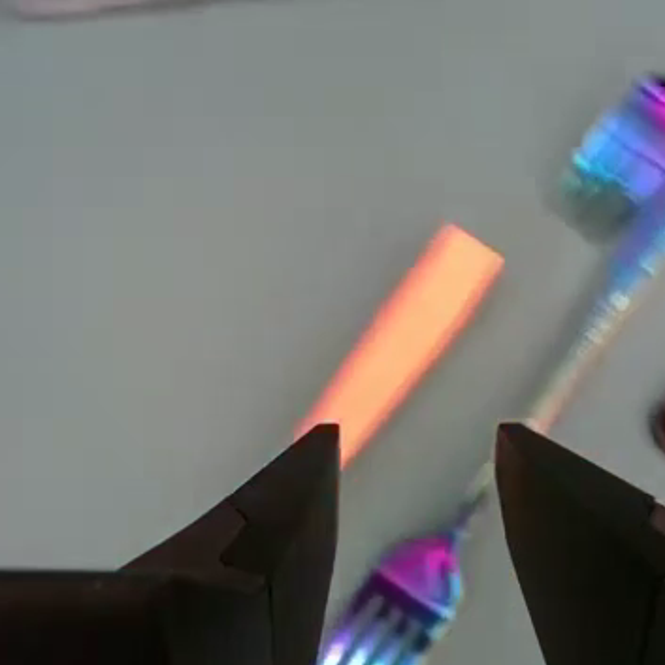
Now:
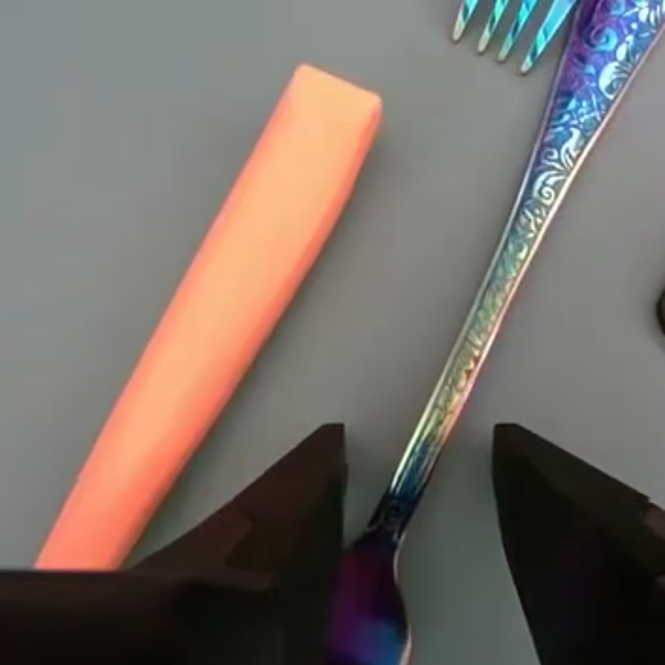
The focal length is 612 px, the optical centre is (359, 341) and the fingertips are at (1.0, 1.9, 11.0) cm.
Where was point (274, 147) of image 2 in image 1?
[420, 280]
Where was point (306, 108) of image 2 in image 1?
[448, 256]
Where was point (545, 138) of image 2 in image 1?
[600, 295]
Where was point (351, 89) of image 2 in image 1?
[483, 249]
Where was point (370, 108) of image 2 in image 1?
[494, 265]
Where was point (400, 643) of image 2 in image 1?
[446, 612]
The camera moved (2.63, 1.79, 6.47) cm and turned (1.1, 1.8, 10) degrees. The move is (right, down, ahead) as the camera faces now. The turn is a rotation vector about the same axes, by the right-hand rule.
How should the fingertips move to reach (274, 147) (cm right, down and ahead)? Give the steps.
Match in image 1: (420, 280)
Lens distortion: small
Corrected for the turn = (420, 280) rotated by (-1.1, -1.8, -10) degrees = (390, 284)
Disparity in y = 284 - 147 = 137 px
Pixels from centre = 284 - 341 = -57 px
Depth = (focal length * move down - pixels from centre * move ahead) / disparity = (612 * 1.79 - (-57) * 6.47) / 137 = (1095.48 - (-368.79)) / 137 = 1464.27 / 137 = 10.7 cm
Right of the camera = (x - centre x) * depth / focal length = (274 - 359) * 10.7 / 612 = -1.5 cm
Down from the camera = (y - centre y) * depth / focal length = (147 - 341) * 10.7 / 612 = -3.4 cm
Offset = (right, down, depth) - fingertips = (-1.5, -3.4, 10.7) - (1.0, 1.9, 11.0) = (-2.5, -5.3, -0.3) cm
Between the fingers? no
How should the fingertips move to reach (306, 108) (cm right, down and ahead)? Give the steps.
Match in image 1: (448, 256)
Lens distortion: small
Corrected for the turn = (448, 256) rotated by (-1.1, -1.8, -10) degrees = (413, 256)
Disparity in y = 256 - 108 = 148 px
Pixels from centre = 256 - 341 = -85 px
Depth = (focal length * move down - pixels from centre * move ahead) / disparity = (612 * 1.79 - (-85) * 6.47) / 148 = (1095.48 - (-549.95)) / 148 = 1645.43 / 148 = 11.1 cm
Right of the camera = (x - centre x) * depth / focal length = (306 - 359) * 11.1 / 612 = -1.0 cm
Down from the camera = (y - centre y) * depth / focal length = (108 - 341) * 11.1 / 612 = -4.2 cm
Offset = (right, down, depth) - fingertips = (-1.0, -4.2, 11.1) - (1.0, 1.9, 11.0) = (-2.0, -6.1, 0.1) cm
Between the fingers? no
